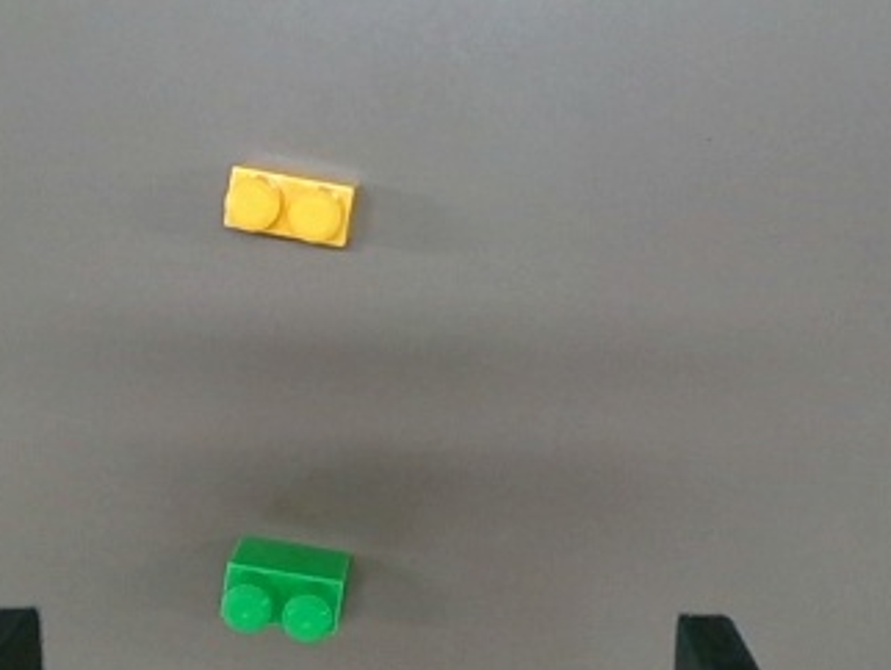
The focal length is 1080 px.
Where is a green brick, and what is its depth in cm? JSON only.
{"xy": [291, 585], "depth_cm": 56.6}
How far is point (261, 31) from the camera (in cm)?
56.7
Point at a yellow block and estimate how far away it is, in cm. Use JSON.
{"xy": [267, 203], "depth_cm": 53.3}
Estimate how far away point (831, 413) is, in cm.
59.0
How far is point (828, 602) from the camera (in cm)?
60.4
